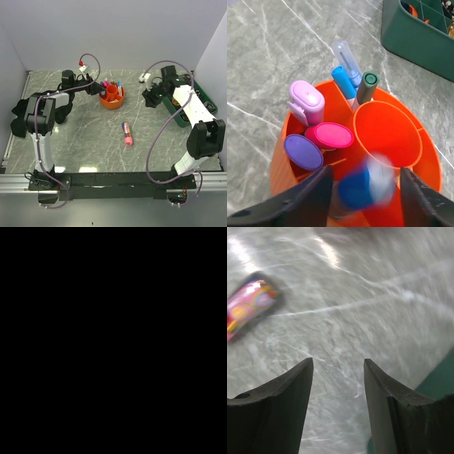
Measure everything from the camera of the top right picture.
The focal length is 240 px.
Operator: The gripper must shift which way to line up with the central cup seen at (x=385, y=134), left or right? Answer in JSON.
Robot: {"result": "right"}
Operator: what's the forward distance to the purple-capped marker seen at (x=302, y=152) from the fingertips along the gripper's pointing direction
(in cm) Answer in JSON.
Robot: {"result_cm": 0.6}
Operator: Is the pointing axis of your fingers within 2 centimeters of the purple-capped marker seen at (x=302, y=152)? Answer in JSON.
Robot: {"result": false}
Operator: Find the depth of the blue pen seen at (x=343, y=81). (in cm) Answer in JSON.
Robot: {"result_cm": 20.5}
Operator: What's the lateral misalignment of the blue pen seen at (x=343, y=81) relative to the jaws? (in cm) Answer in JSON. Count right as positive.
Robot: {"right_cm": -2.3}
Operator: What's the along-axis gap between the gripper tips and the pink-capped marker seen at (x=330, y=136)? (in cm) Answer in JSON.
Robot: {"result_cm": 1.8}
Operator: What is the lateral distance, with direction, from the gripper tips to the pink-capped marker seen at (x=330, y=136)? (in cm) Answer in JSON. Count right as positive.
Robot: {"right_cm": -2.3}
